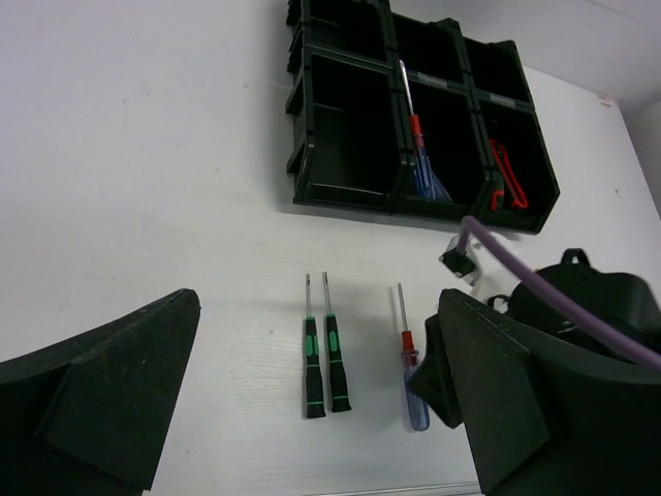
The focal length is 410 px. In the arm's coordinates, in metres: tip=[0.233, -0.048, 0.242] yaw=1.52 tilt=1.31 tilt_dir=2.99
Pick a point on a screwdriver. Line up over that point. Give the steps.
Screwdriver: at (336, 367)
Spot straight below the gripper: (227, 373)
Error right in the picture ≈ 0.105 m
Error up in the picture ≈ 0.009 m
Picture right, in the arm's axes = (cos(yaw), sin(yaw)) = (cos(1.52), sin(1.52)) = (0.051, 0.999)
Picture up, in the arm's axes = (-sin(yaw), cos(yaw)) = (-0.999, 0.051)
Move = error right × picture right + error up × picture up = 0.105 × (0.051, 0.999) + 0.009 × (-0.999, 0.051) = (-0.004, 0.105) m
Goal = tip + move = (0.233, -0.048) + (-0.004, 0.105) = (0.229, 0.057) m
Distance to move = √((-0.004)² + 0.105²) = 0.105 m
Lined up before the move (within 0.02 m)? 0.105 ≥ 0.02, so no
